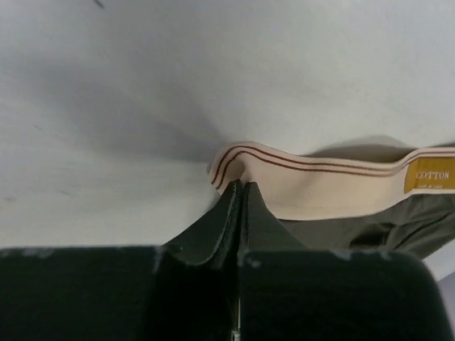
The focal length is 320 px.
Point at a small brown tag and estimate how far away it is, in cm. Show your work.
Position in the image: (428, 173)
Endpoints: (434, 157), (436, 188)
Span in the image = √((436 − 434)² + (188 − 157)²) = 31 px
Real span ≈ 2.4 cm
Distance from the camera = focal length × real span / span in the image = 320 × 2.4 / 31 = 24.8 cm
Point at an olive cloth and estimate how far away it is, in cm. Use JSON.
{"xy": [415, 203], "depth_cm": 25.3}
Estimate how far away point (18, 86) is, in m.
0.10
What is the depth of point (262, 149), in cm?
16.0
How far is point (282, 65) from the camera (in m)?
0.13
